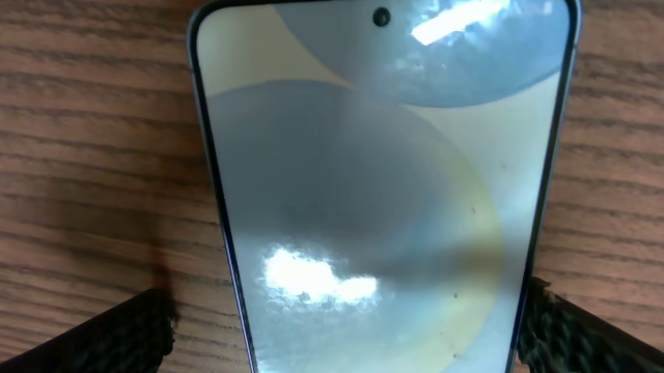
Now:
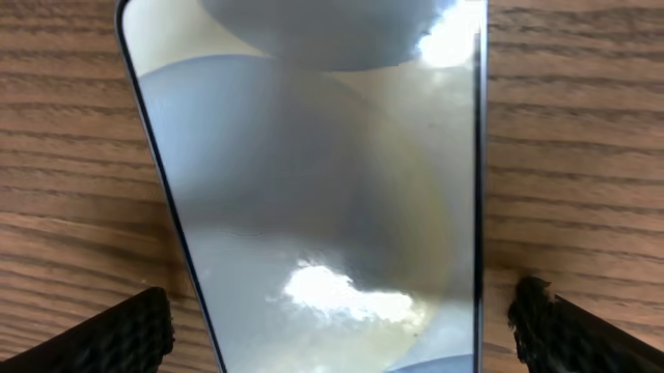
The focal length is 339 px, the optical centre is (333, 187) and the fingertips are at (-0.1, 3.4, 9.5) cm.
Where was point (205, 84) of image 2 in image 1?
[279, 108]
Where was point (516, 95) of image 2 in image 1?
[575, 136]
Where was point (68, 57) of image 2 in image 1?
[120, 64]
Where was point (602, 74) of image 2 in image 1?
[656, 121]
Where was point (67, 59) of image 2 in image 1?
[118, 66]
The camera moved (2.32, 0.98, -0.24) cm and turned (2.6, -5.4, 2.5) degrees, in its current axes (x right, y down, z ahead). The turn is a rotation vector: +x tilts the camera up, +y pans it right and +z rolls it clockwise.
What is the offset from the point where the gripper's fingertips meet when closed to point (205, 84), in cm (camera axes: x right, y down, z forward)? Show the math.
Match in image 1: (279, 108)
Lens distortion: small
Corrected for the turn = (279, 108) rotated by (-2.6, 5.4, -2.5) degrees = (309, 127)
Parallax in x = 309 - 205 = 104 px
Pixels from centre = 309 - 333 = -24 px
Depth = (focal length * move right - pixels from centre * move ahead) / parallax = (339 * 2.32 - (-24) * (-0.24)) / 104 = (786.48 - 5.76) / 104 = 780.72 / 104 = 7.5 cm
Right of the camera = (x - centre x) * depth / focal length = (205 - 333) * 7.5 / 339 = -2.8 cm
Down from the camera = (y - centre y) * depth / focal length = (84 - 187) * 7.5 / 339 = -2.3 cm
From the fingertips = (right, down, depth) - fingertips = (-2.8, -2.3, 7.5) - (-0.1, 3.4, 9.5) = (-2.7, -5.7, -2.0) cm
Would the fingertips close on that exact spot? no
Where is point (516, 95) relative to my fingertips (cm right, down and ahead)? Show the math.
Match in image 1: (575, 136)
Lens distortion: small
Corrected for the turn = (575, 136) rotated by (-2.6, 5.4, -2.5) degrees = (623, 136)
Parallax in x = 623 - 516 = 107 px
Pixels from centre = 623 - 333 = 290 px
Depth = (focal length * move right - pixels from centre * move ahead) / parallax = (339 * 2.32 - 290 * (-0.24)) / 107 = (786.48 - (-69.6)) / 107 = 856.08 / 107 = 8.0 cm
Right of the camera = (x - centre x) * depth / focal length = (516 - 333) * 8.0 / 339 = 4.3 cm
Down from the camera = (y - centre y) * depth / focal length = (95 - 187) * 8.0 / 339 = -2.2 cm
From the fingertips = (right, down, depth) - fingertips = (4.3, -2.2, 8.0) - (-0.1, 3.4, 9.5) = (4.4, -5.6, -1.5) cm
Would the fingertips close on that exact spot? no
